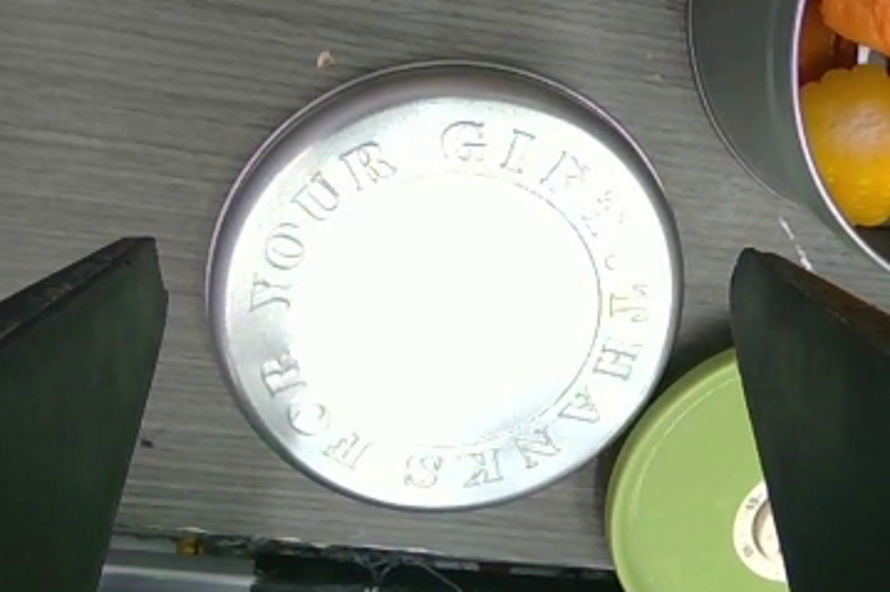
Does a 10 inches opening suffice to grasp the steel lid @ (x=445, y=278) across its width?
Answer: yep
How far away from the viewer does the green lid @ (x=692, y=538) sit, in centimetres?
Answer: It's about 30.0 centimetres away.
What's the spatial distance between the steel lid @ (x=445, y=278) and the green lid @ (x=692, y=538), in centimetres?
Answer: I get 12.0 centimetres.
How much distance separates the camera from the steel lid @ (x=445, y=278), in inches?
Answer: That's 10.4 inches.
